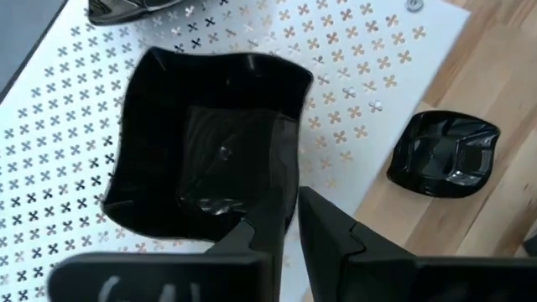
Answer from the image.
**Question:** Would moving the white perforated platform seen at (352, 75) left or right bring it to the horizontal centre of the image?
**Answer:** Left.

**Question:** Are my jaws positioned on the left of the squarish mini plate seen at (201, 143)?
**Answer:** No.

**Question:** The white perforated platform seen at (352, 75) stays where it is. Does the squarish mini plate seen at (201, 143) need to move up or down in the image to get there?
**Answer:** Up.

